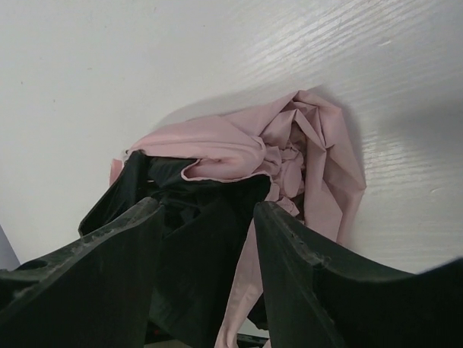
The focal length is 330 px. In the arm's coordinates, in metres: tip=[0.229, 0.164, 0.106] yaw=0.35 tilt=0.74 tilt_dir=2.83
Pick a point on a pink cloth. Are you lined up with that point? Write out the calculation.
Pink cloth: pixel (281, 138)
Going straight down, the gripper lands at: (259, 166)
Error right in the image ≈ 0.003 m
Error up in the image ≈ 0.011 m
Image right, in the arm's axes = (cos(yaw), sin(yaw)) = (cos(0.35), sin(0.35)) = (0.939, 0.343)
Image up, in the arm's axes = (-sin(yaw), cos(yaw)) = (-0.343, 0.939)
Move = error right × image right + error up × image up = 0.003 × (0.939, 0.343) + 0.011 × (-0.343, 0.939) = (-0.001, 0.011) m
Goal = tip + move = (0.229, 0.164) + (-0.001, 0.011) = (0.228, 0.175) m
Distance to move = √((-0.001)² + 0.011²) = 0.011 m
Lined up (within 0.02 m)? 0.011 < 0.02, so yes
